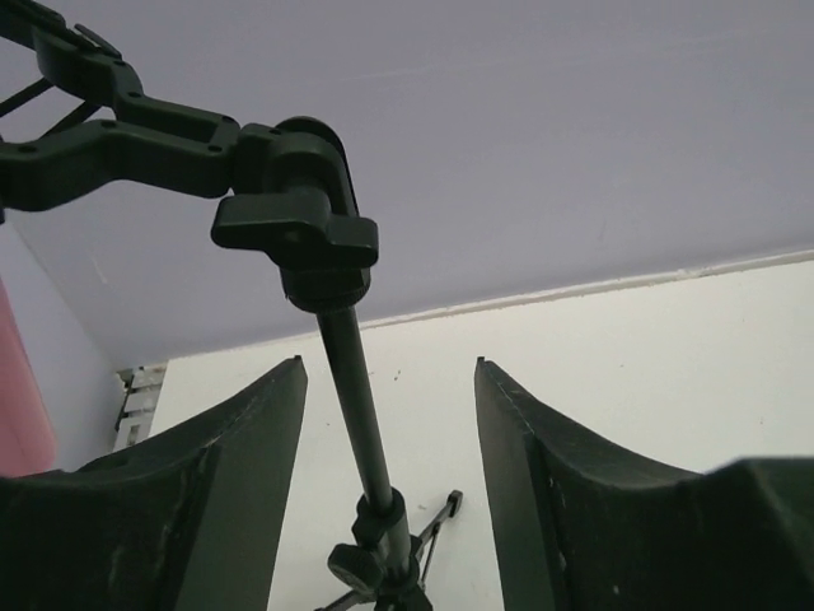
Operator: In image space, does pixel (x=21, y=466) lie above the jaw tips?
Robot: No.
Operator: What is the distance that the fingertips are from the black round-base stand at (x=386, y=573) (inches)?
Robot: Around 4.3 inches, I'd say.
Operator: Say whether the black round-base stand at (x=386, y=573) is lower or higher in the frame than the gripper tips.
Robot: In the frame, the black round-base stand at (x=386, y=573) appears lower than the gripper tips.
